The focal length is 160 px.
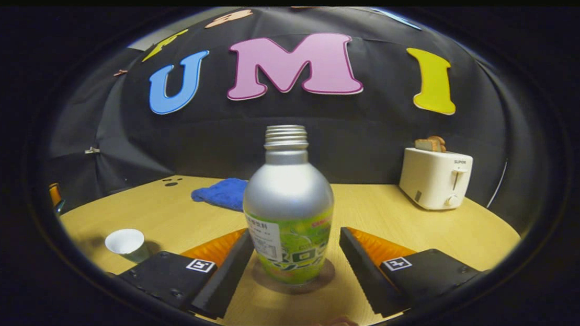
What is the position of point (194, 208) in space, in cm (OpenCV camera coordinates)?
(-23.3, 11.6, 31.5)

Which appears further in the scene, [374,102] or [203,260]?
[374,102]

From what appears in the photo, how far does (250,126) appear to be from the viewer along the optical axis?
43.2 cm

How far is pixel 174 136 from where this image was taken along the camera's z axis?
46.6 centimetres

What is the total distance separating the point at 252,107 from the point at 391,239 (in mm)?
474

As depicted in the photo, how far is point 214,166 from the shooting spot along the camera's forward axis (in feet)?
1.68

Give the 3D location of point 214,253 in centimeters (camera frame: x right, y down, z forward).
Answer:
(-5.5, 7.1, 8.4)

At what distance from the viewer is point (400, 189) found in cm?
41.2

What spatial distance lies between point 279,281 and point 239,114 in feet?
1.46

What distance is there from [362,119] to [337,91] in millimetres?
110

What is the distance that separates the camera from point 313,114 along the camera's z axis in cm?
39.8

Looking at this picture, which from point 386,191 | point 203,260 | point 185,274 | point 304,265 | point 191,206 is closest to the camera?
point 185,274

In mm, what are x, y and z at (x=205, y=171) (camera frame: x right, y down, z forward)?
(-315, 28, 530)

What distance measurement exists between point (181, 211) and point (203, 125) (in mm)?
308

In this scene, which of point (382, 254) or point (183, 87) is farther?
point (183, 87)

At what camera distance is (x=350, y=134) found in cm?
40.8

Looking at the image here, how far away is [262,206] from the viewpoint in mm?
90

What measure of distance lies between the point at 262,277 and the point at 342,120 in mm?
422

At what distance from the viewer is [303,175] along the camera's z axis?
97mm

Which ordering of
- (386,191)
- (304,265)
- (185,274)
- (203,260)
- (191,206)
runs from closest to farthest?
1. (185,274)
2. (203,260)
3. (304,265)
4. (191,206)
5. (386,191)

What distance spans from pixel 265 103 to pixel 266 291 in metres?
0.45

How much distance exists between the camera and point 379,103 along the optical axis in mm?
352

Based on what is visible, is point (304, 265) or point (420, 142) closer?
point (304, 265)
